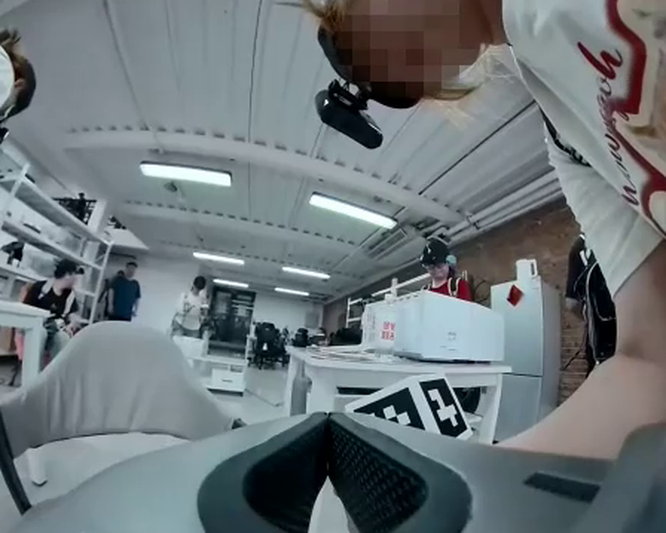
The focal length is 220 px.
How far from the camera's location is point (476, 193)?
2.789 metres

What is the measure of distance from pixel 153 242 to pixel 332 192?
443.8cm

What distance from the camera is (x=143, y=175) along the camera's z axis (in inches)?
111.88

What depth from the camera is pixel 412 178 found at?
2791 mm

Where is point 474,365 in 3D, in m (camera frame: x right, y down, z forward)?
(0.527, 0.349, 0.691)

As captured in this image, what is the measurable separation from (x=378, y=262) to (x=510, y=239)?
256.5cm

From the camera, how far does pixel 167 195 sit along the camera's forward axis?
339.8 cm

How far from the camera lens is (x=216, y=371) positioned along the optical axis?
7.660ft

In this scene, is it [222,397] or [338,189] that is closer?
[222,397]

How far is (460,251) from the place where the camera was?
3277 mm

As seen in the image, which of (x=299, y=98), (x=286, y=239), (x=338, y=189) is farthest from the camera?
(x=286, y=239)

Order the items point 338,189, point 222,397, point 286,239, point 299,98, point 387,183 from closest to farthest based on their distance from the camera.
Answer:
point 299,98 < point 222,397 < point 387,183 < point 338,189 < point 286,239

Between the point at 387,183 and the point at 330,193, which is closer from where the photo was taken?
the point at 387,183

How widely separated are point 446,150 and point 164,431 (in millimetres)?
3023

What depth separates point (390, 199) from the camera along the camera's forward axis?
9.552 feet

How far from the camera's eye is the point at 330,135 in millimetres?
2316

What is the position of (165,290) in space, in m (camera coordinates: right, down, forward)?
(-3.936, 0.445, 4.521)

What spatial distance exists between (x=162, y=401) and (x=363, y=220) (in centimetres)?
382.6

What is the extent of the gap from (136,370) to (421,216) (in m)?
3.737

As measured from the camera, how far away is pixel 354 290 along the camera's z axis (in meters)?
5.065

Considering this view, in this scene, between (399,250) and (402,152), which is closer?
(402,152)

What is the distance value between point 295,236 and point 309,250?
0.521m

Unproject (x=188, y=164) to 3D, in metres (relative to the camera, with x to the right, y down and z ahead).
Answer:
(-1.973, -1.486, 2.720)
